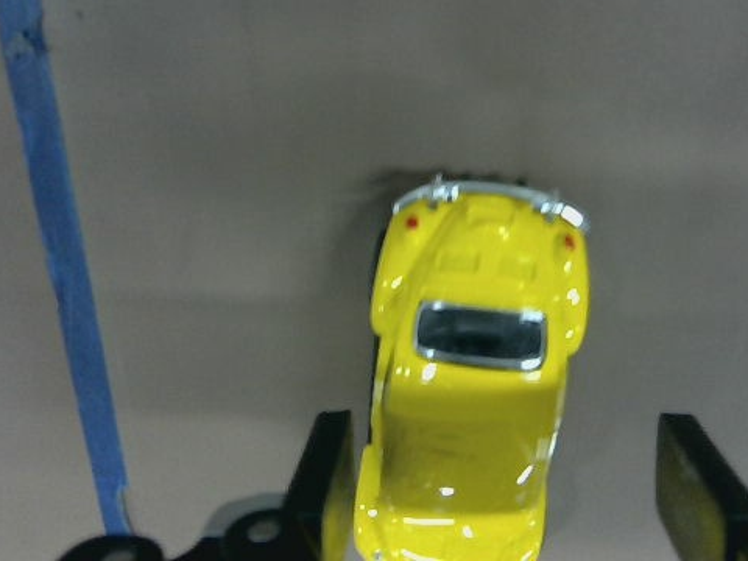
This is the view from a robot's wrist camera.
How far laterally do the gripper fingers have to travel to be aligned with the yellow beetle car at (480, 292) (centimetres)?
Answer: left 0.4 cm
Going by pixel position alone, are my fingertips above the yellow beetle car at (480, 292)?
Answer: no
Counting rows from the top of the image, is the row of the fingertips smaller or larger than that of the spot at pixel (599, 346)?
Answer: larger
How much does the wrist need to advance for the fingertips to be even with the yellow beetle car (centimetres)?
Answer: 1.0 cm
